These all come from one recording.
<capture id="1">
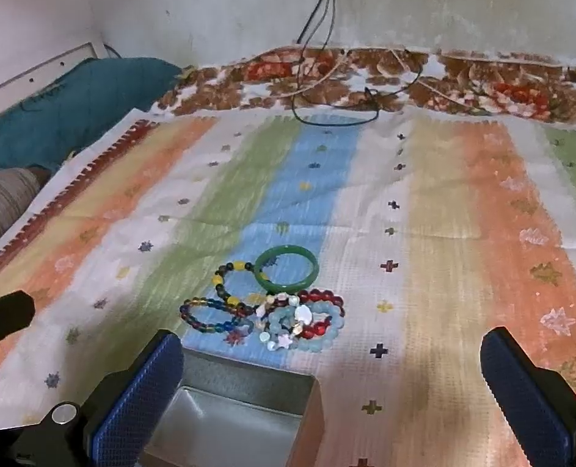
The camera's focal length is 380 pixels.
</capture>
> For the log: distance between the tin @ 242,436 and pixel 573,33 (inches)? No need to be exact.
47 in
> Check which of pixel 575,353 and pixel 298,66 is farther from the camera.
Pixel 298,66
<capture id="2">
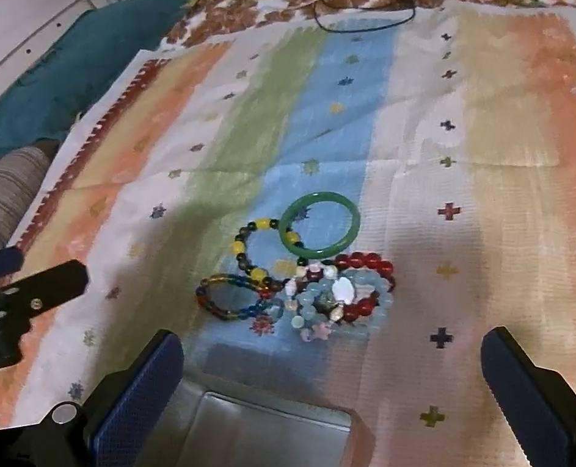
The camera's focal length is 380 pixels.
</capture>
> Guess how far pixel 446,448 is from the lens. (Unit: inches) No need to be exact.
8 in
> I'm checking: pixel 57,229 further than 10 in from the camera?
Yes
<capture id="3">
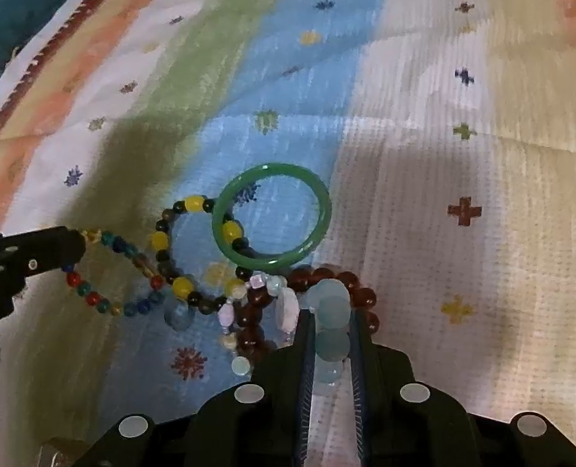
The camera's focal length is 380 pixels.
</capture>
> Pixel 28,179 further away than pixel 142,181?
Yes
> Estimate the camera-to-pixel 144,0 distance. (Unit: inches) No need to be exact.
18 in
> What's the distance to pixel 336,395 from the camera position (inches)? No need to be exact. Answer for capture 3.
7 in
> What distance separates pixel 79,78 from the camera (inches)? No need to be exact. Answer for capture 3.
16 in
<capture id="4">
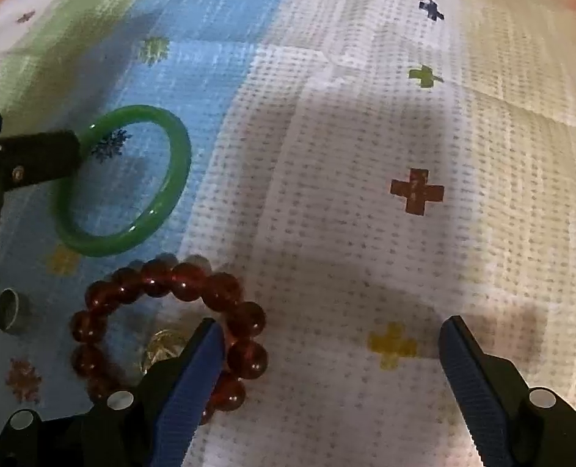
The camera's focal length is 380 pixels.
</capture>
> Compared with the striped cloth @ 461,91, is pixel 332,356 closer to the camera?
Yes
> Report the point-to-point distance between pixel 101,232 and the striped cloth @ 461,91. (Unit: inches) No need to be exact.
7 in
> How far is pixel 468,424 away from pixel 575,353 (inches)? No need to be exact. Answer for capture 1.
5 in
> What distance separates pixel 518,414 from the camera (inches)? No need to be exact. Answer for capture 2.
3 in
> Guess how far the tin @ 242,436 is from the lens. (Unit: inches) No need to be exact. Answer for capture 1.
11 in
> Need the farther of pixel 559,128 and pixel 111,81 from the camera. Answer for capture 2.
Pixel 111,81
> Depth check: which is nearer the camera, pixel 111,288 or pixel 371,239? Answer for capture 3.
Pixel 371,239
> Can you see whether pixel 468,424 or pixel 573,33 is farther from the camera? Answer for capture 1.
Pixel 573,33
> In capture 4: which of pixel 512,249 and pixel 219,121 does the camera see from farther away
Pixel 219,121
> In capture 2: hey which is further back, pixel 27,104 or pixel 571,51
Pixel 27,104
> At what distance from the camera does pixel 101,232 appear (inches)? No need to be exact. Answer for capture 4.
6 in
